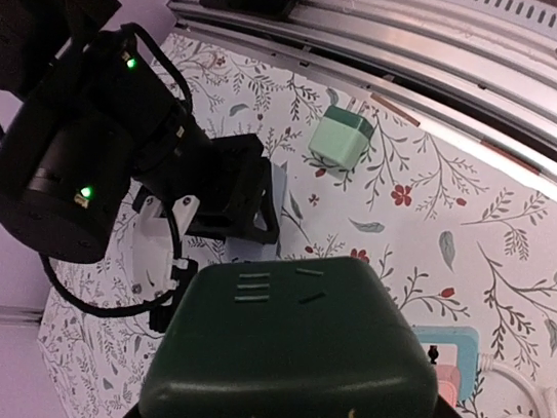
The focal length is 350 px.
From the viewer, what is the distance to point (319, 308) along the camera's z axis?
0.07m

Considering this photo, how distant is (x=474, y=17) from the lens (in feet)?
0.84

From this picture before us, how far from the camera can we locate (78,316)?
52.0cm

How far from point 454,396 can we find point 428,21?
31.4 cm

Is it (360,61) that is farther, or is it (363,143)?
(360,61)

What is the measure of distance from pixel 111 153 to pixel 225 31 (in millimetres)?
392

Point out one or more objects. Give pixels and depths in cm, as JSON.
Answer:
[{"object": "dark green plug", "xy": [285, 365], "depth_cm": 5.7}]

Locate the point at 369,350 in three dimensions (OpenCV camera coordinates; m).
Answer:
(0.017, 0.026, 0.059)

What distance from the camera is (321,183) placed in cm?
31.5

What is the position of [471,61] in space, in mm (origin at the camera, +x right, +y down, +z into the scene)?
(168, -129, 255)

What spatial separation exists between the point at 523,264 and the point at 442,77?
17.0 centimetres

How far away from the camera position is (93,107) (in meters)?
0.15

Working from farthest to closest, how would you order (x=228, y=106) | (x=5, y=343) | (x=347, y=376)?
(x=5, y=343) > (x=228, y=106) > (x=347, y=376)

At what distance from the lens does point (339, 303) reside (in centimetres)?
7.6

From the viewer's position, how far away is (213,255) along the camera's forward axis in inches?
14.51

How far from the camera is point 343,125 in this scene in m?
0.28

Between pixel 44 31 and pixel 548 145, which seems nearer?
pixel 44 31

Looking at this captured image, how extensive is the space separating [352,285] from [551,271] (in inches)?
8.33
